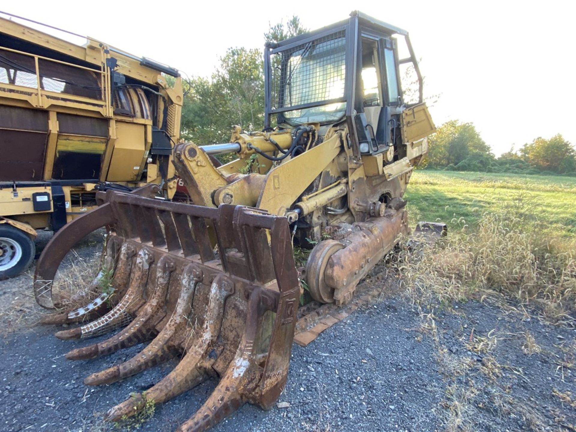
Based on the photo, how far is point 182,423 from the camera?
2062mm

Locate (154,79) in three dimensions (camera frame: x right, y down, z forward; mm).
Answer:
(-2580, -2644, 6527)

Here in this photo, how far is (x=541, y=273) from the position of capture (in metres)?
4.37

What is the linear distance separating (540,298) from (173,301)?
4.08 metres

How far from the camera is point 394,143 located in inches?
191

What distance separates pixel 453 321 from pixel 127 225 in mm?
3503

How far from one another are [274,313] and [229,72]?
46.3ft

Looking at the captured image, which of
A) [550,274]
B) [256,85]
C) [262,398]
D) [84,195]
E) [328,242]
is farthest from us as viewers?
[256,85]

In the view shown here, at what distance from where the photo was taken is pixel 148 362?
2.44 meters

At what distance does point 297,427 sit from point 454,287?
2.77m

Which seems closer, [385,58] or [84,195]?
[385,58]

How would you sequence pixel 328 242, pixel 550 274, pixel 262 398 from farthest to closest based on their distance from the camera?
pixel 550 274, pixel 328 242, pixel 262 398

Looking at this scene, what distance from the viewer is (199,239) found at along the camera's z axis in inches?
110

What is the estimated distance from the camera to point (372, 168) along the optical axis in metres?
4.21

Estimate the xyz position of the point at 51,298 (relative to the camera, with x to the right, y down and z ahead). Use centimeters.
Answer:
(-215, 75, 307)

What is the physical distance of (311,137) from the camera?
4.09 meters

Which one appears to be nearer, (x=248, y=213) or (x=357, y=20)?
(x=248, y=213)

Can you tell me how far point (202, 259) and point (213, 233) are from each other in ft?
2.11

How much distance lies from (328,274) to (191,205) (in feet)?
4.66

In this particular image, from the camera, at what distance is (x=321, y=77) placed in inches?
169

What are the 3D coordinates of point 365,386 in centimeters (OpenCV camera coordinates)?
(58, 126, 250)

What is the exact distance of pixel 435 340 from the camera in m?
3.09
